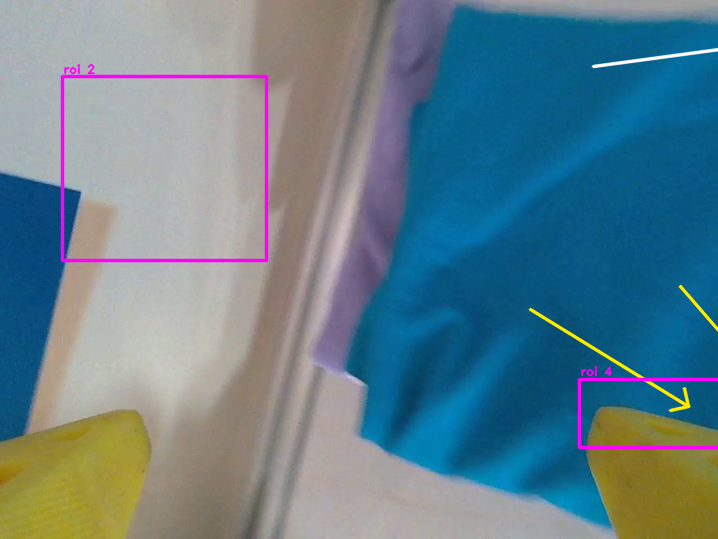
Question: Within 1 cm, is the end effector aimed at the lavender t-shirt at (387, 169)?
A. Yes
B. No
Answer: B.

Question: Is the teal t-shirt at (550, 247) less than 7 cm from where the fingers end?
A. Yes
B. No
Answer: B.

